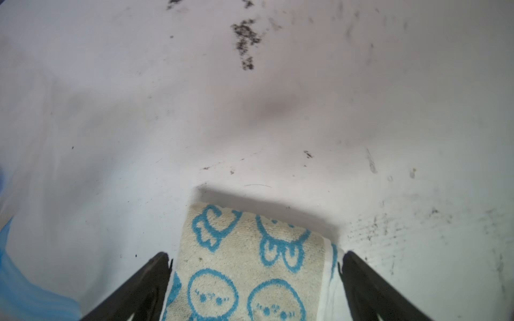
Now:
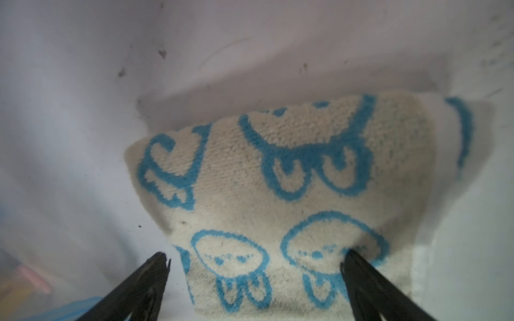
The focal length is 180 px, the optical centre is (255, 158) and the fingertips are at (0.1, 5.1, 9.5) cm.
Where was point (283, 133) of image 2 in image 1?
[273, 231]
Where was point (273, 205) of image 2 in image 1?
[257, 264]
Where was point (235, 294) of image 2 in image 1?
out of view
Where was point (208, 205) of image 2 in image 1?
[224, 252]
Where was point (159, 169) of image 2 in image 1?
[207, 223]
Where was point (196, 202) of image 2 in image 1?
[218, 248]
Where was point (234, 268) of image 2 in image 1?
[210, 308]
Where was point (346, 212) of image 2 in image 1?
[289, 282]
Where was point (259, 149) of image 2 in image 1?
[262, 233]
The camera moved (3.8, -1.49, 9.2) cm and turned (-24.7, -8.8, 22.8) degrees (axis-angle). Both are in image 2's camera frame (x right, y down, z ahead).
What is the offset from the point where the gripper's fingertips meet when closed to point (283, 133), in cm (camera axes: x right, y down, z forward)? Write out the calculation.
Match in image 1: (273, 231)
Lens distortion: small, but non-square pixels can throw off triangulation
Depth ~ 7.3 cm
Right of the camera = (x - centre x) * depth / focal length = (283 - 255) * 7.3 / 180 = 1.1 cm
Down from the camera = (y - centre y) * depth / focal length = (133 - 158) * 7.3 / 180 = -1.0 cm
From the fingertips = (right, down, depth) - fingertips = (1.1, -1.0, 7.3) - (0.1, 5.1, 9.5) = (1.0, -6.1, -2.2) cm
Is that point where the fingertips would close? no
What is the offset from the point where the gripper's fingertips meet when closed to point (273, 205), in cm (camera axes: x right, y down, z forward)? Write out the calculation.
Match in image 1: (257, 264)
Lens distortion: small, but non-square pixels can throw off triangulation
Depth ~ 8.5 cm
Right of the camera ~ 0.9 cm
Down from the camera ~ 2.0 cm
From the fingertips = (right, down, depth) - fingertips = (0.9, 2.0, 8.5) - (0.1, 5.1, 9.5) = (0.8, -3.1, -1.0) cm
Is that point where the fingertips would close? no
